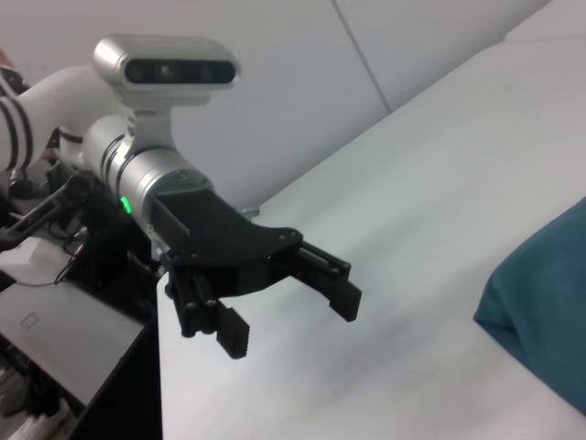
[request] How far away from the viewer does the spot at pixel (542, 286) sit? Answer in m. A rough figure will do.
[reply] 0.29 metres.
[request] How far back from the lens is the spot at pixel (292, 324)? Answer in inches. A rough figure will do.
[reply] 19 inches.
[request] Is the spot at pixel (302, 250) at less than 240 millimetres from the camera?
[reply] No.
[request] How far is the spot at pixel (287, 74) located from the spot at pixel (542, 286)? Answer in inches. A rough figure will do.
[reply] 22 inches.
